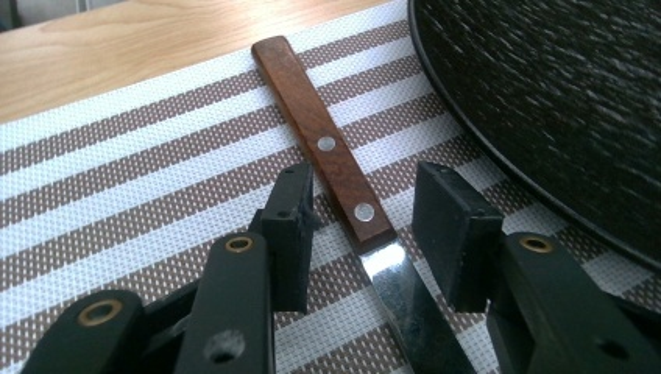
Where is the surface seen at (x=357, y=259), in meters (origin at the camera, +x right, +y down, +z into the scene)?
(0.008, 0.022, 0.105)

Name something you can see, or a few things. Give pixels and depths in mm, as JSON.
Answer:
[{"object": "plate", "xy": [562, 102], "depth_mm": 119}, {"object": "knife", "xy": [339, 183], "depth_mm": 108}]

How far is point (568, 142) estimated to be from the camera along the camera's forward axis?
10.8 cm

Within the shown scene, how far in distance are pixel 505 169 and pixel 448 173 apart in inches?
0.78

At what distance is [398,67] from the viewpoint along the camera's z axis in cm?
14.4

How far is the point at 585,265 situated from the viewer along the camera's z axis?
103 mm

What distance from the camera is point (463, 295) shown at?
0.075 meters

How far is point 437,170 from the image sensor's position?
8.7 centimetres

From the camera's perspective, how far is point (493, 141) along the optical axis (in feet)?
0.315

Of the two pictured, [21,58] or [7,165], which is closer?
[7,165]

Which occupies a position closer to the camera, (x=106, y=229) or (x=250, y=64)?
(x=106, y=229)

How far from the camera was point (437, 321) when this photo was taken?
0.092m

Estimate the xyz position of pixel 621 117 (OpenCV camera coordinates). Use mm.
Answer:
(102, -24, 117)

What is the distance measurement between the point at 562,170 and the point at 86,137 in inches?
6.48

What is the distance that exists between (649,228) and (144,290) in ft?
0.462

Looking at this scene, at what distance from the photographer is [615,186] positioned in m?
0.098

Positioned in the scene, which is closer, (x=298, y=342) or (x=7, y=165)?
(x=298, y=342)

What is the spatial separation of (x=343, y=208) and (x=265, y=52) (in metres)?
0.076
